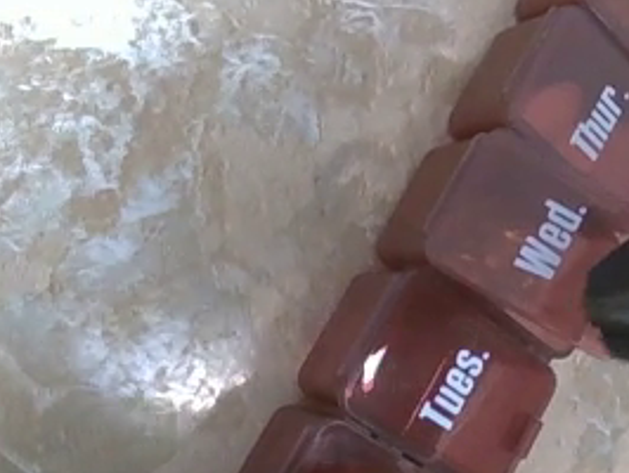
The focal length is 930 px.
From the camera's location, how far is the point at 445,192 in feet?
0.51

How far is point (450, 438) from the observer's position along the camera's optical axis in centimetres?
15.4

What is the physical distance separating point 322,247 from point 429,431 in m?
0.04

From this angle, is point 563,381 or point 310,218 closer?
point 310,218

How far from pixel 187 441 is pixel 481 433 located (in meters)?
0.05

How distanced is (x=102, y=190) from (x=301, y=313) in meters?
0.04

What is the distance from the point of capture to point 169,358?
160 millimetres

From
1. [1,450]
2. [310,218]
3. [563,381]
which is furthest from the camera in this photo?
[563,381]

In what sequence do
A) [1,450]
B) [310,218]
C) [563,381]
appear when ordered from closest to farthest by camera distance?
1. [1,450]
2. [310,218]
3. [563,381]

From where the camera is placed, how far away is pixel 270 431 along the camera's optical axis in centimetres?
16.1

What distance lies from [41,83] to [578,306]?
0.317 ft

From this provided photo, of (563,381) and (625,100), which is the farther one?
(563,381)

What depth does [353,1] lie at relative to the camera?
6.91 inches

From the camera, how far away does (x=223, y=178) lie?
0.540 feet

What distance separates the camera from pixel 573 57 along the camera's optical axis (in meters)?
0.17

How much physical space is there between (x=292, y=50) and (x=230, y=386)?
60 mm

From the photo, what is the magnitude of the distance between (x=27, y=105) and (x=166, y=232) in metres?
0.03

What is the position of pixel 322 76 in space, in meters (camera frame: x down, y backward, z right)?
(-0.028, -0.173, 0.002)

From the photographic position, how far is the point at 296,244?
0.557 ft

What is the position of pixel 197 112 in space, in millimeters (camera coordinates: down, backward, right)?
(-20, -163, -19)

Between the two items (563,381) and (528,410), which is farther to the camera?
(563,381)

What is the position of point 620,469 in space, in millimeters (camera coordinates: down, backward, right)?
(53, -201, 70)

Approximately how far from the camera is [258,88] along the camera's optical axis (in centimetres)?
16.8
